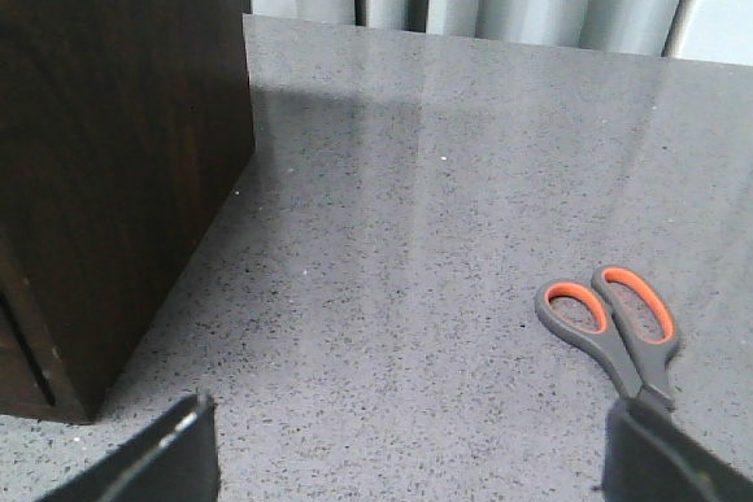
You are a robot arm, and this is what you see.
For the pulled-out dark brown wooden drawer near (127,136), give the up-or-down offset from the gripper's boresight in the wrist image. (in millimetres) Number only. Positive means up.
+24

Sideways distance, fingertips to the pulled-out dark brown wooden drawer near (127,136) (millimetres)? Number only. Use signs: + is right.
-131

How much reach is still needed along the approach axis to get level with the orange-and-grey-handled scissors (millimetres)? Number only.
209

